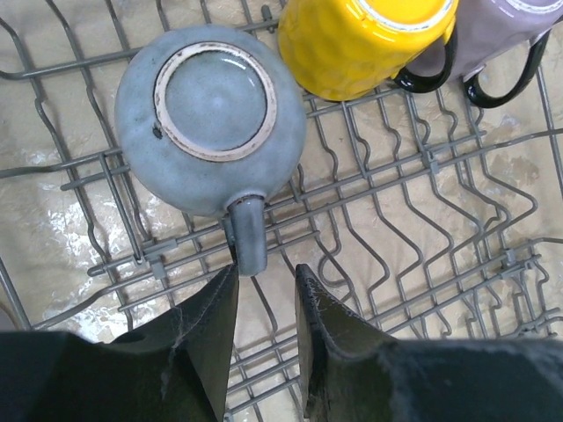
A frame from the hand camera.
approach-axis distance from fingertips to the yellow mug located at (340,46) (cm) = 11.5
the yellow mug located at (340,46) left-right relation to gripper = right
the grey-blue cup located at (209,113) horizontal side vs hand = left
